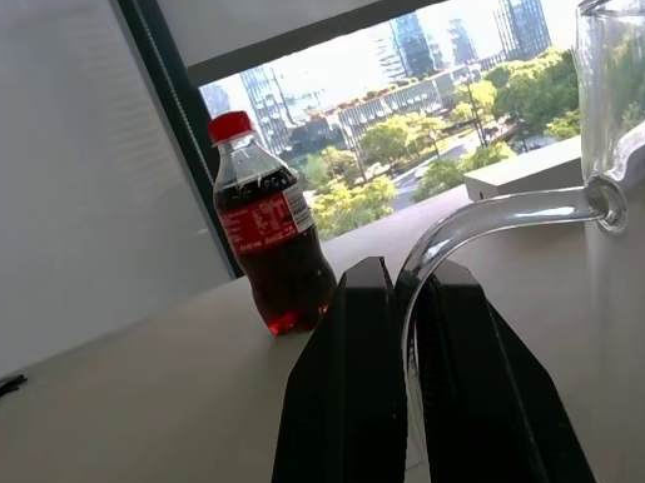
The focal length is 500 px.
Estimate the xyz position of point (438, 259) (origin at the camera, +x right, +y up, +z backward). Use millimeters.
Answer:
(20, -3, -83)

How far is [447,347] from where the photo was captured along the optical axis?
6.7 cm

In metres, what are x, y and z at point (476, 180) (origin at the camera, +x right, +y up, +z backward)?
(0.149, 0.059, -0.469)

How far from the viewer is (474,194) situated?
494 millimetres

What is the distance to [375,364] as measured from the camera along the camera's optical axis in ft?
0.209

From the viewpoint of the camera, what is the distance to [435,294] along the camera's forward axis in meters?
0.076

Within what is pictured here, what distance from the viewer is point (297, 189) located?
0.355 metres

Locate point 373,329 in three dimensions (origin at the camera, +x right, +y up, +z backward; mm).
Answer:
(7, -12, -69)

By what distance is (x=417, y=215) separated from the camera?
2.089ft

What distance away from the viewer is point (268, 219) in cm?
34.2

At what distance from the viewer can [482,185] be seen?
17.84 inches

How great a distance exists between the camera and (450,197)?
66.6 cm
